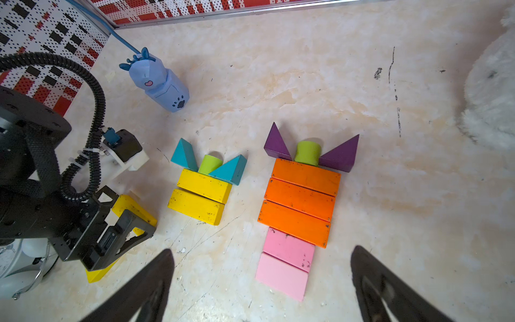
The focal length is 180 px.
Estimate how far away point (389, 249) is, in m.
0.21
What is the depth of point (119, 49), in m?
0.52
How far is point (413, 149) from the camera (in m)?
0.23
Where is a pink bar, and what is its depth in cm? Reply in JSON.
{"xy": [288, 248], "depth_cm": 22.1}
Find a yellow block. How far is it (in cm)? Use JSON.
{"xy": [192, 205], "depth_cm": 27.7}
